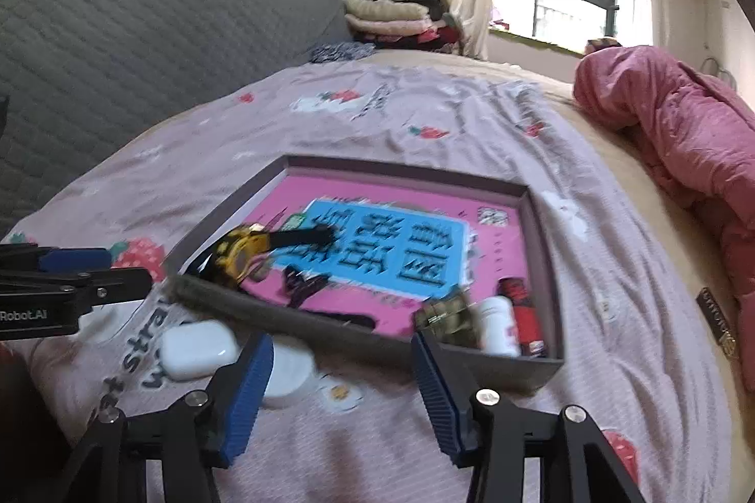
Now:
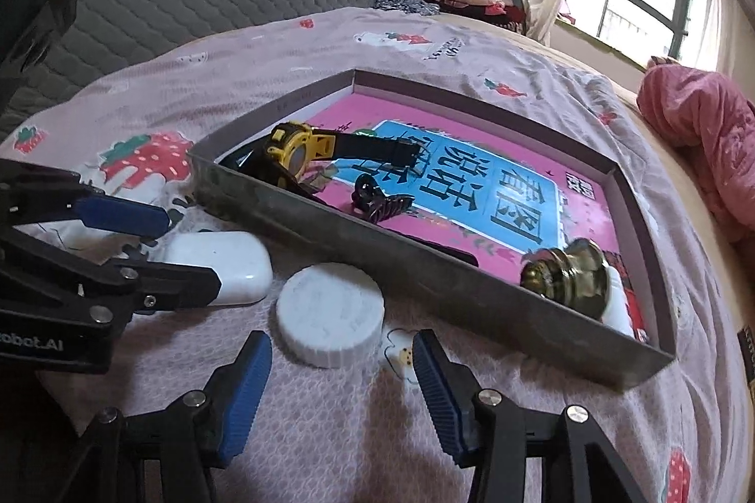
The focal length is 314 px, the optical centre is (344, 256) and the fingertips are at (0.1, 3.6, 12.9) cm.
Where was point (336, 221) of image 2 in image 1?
[270, 310]
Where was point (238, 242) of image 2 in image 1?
[210, 328]
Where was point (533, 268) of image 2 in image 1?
[416, 318]
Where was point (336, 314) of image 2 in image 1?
[280, 370]
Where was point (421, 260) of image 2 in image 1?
[332, 329]
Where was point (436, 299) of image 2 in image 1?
[353, 350]
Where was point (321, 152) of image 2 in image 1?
[259, 249]
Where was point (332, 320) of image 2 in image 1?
[277, 375]
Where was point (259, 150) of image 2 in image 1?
[212, 259]
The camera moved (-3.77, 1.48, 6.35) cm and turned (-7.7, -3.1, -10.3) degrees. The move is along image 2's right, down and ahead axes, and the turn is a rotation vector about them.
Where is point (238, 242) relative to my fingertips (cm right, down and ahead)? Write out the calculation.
Same point in image 1: (210, 328)
Lens distortion: too large to triangulate
Depth ≈ 16.1 cm
Right of the camera ≈ -5.6 cm
Down from the camera ≈ -0.8 cm
From the fingertips = (right, down, depth) - fingertips = (-5.6, -0.8, 16.1) - (0.1, 3.6, 12.9) = (-5.7, -4.4, 3.2) cm
Between the fingers? no
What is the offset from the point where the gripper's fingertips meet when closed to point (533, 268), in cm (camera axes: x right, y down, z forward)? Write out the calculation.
Same point in image 1: (416, 318)
Lens distortion: too large to triangulate
Depth ≈ 12.5 cm
Right of the camera ≈ 8.7 cm
Down from the camera ≈ 0.6 cm
From the fingertips = (right, down, depth) - fingertips = (8.7, 0.6, 12.5) - (0.1, 3.6, 12.9) = (8.6, -3.0, -0.4) cm
Between the fingers? no
